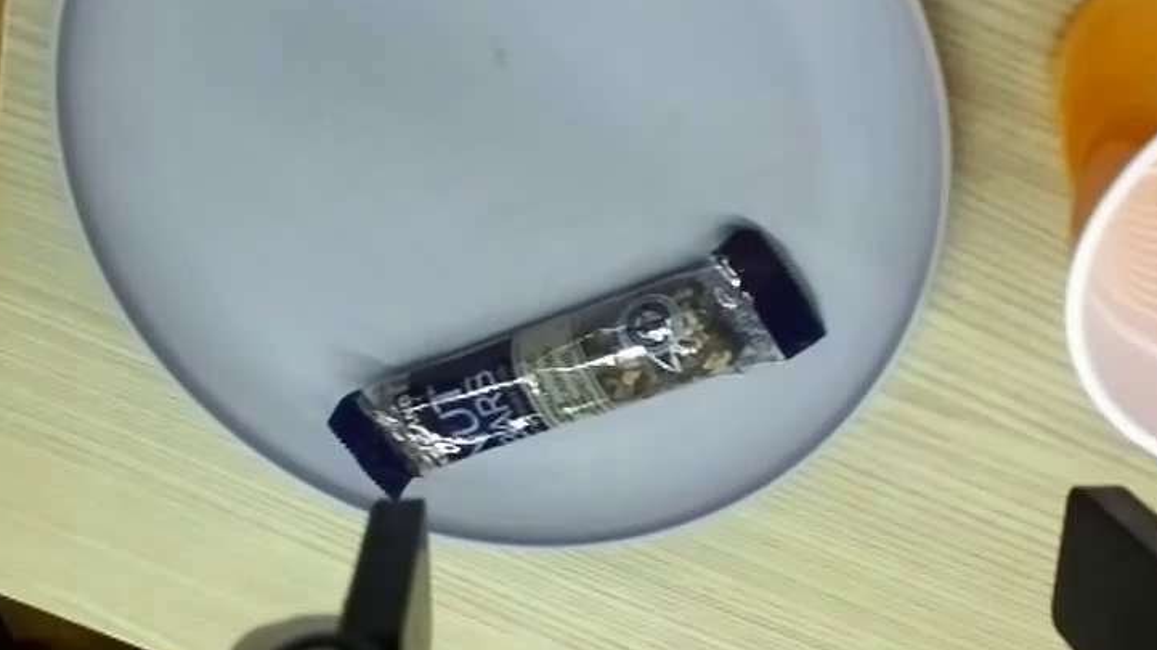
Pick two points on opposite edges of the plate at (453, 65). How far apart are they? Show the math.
Actual span: about 26.5 cm
Opposite edges: (71, 194), (945, 194)
Span in pixels = 945 - 71 = 874 px
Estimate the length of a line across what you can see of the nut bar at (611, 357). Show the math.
Actual span: about 15.9 cm
Opposite edges: (361, 465), (795, 279)
Span in pixels = sqrt((795 - 361)^2 + (465 - 279)^2) = 472 px
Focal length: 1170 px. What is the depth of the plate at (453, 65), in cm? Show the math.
Distance = focal length * actual span / span in pixels = 1170 * 26.5 / 874 = 35.5 cm
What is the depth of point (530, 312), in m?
0.38
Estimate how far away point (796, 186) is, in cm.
33.8
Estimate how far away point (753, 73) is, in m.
0.32
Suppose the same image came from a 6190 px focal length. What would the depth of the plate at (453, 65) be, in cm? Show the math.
Distance = focal length * actual span / span in pixels = 6190 * 26.5 / 874 = 187.7 cm
